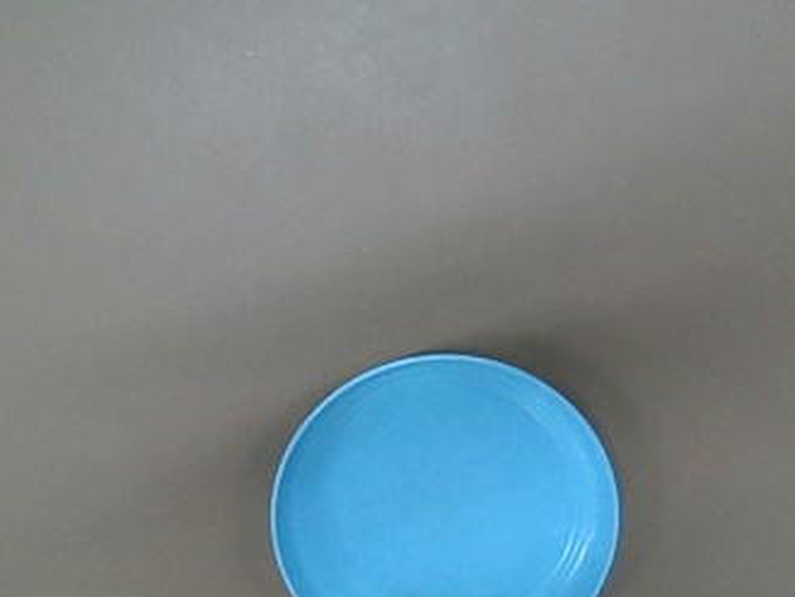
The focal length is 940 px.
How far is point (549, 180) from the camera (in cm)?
52.1
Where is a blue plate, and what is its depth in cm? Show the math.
Location: (443, 513)
Edge pixels: (271, 517), (617, 517)
Apparent size = 617 - 271 = 346 px
Physical size: about 19.7 cm
Depth = focal length * physical size / apparent size = 940 * 19.7 / 346 = 53.5 cm
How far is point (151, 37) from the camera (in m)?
0.508
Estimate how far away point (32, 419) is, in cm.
54.6
